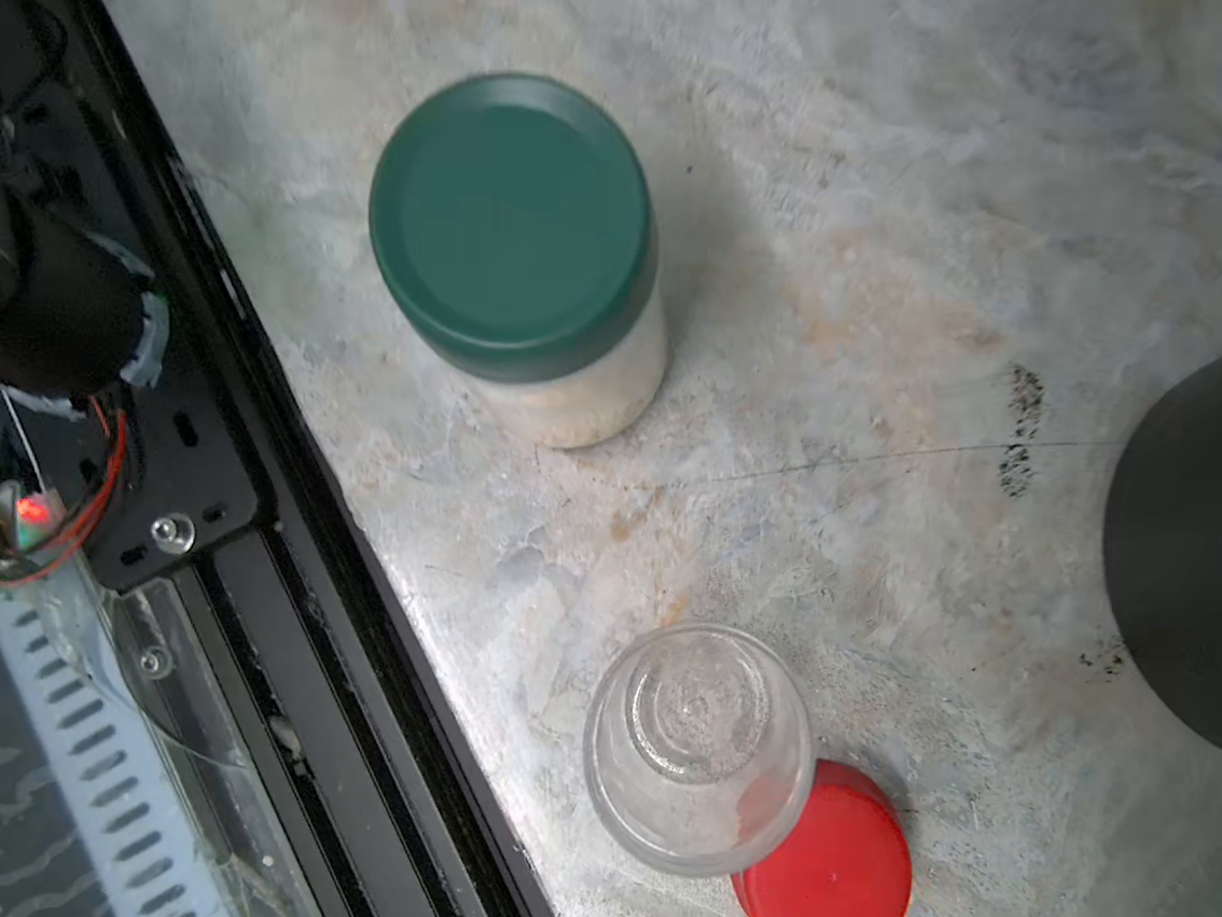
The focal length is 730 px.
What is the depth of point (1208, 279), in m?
0.344
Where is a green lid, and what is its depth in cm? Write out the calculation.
Pixel: (508, 197)
Endpoints: (382, 271), (645, 184)
Size in the image = √((645 − 382)² + (271 − 184)²) = 277 px
Physical size ≈ 8.0 cm
Depth = focal length × physical size / size in the image = 730 × 8.0 / 277 = 21.1 cm
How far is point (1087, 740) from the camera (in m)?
0.321
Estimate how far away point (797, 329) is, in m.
0.332
